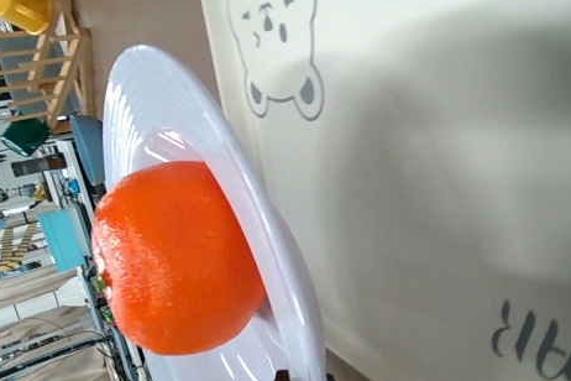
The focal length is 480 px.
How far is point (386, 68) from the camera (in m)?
0.217
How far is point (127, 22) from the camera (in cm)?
58.1
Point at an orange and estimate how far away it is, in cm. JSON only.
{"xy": [176, 265], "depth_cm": 15.3}
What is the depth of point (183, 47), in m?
0.442
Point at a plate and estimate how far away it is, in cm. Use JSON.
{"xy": [162, 116], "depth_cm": 17.4}
